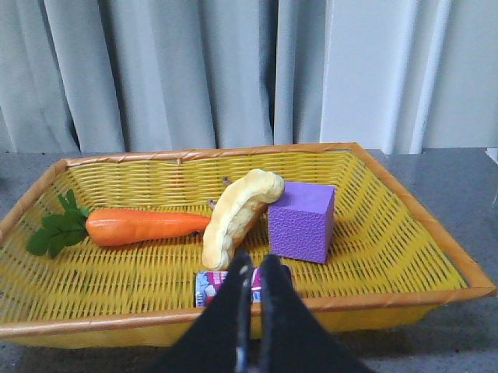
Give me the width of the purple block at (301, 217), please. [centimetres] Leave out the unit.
6.6
